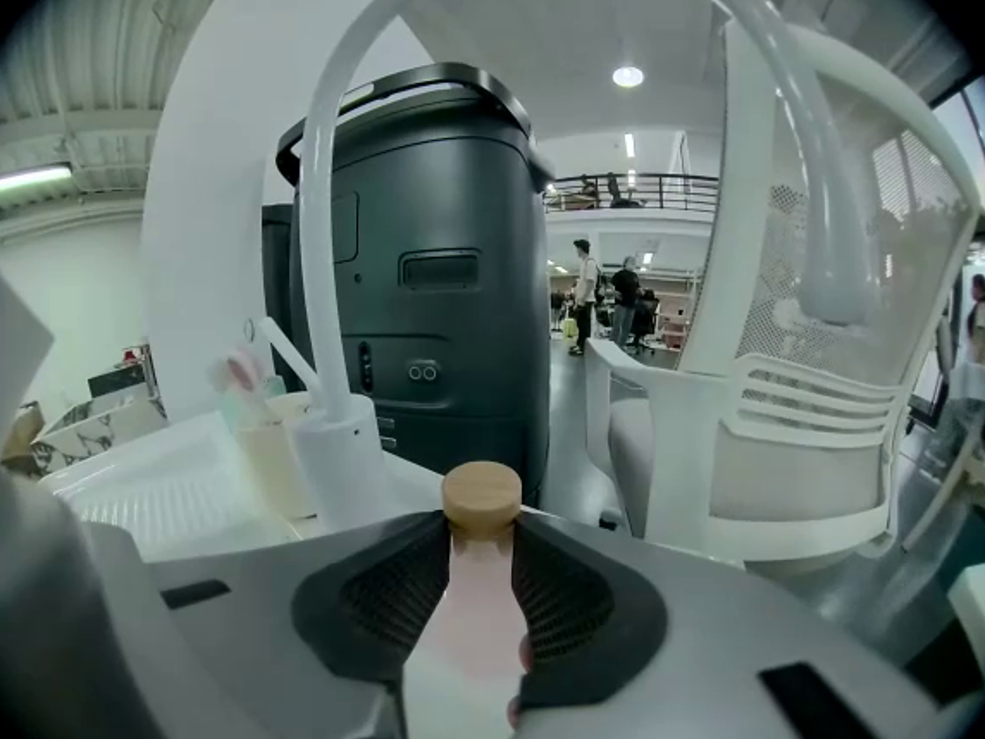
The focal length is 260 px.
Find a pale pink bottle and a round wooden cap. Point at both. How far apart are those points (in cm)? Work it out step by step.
Pale pink bottle: pixel (467, 629), depth ≈ 10.7 cm
Round wooden cap: pixel (481, 496), depth ≈ 10.1 cm
Offset across the image ≈ 8.1 cm
Depth offset = 10.7 - 10.1 = 0.6 cm
Straight-line distance = sqrt(offset across the image^2 + depth offset^2) = sqrt(8.1^2 + 0.6^2) = 8.1 cm
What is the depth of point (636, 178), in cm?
362.6
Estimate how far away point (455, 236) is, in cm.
34.6
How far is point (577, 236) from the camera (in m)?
4.42
